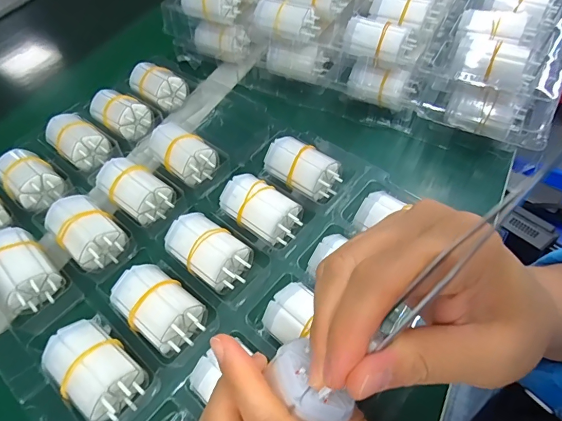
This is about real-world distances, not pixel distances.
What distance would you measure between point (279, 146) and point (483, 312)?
0.718 ft

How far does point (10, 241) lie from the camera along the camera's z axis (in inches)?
11.40

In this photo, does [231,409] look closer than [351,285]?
No

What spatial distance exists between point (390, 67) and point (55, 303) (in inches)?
13.47

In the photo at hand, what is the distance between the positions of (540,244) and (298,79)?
15.77 inches

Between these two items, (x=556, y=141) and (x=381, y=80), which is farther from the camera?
(x=556, y=141)

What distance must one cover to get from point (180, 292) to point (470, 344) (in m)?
0.183

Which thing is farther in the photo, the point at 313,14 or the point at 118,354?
the point at 313,14

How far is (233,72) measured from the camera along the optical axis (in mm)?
429

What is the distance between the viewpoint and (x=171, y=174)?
33.5cm

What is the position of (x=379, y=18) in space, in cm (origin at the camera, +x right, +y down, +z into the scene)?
(9.6, -18.6, 37.2)

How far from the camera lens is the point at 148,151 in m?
0.351

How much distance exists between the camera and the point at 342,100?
39.4 cm

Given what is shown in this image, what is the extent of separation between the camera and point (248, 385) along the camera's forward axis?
6.07 inches

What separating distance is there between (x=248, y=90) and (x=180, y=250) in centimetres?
21.6

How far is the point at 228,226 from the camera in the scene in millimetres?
296

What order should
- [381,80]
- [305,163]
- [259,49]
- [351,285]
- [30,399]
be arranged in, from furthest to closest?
1. [259,49]
2. [381,80]
3. [305,163]
4. [30,399]
5. [351,285]

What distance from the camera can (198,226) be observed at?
0.286 m

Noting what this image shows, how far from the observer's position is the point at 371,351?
137mm

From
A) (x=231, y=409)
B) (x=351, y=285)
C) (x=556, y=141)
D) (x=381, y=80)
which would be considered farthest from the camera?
(x=556, y=141)

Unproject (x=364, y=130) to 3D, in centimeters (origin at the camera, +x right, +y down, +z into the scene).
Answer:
(8.4, -8.0, 38.4)

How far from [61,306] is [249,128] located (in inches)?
8.84

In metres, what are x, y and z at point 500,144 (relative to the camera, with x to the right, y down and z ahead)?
(0.190, -0.058, 0.330)
